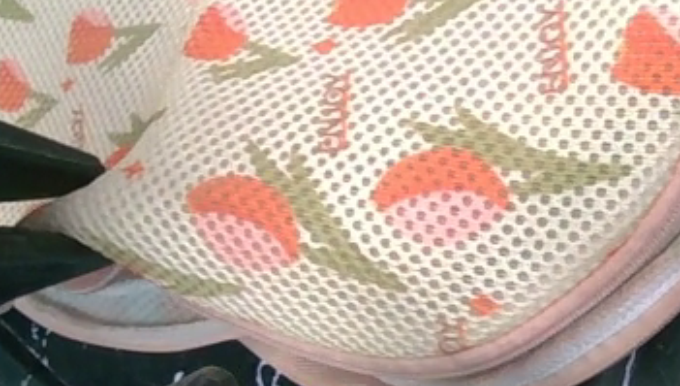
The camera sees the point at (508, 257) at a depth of 17.5 cm.
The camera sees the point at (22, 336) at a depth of 40.6 cm.
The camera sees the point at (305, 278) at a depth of 19.6 cm.
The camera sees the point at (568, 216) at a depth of 17.0 cm.
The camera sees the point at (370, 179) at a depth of 19.1 cm.
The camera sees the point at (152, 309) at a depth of 27.5 cm.
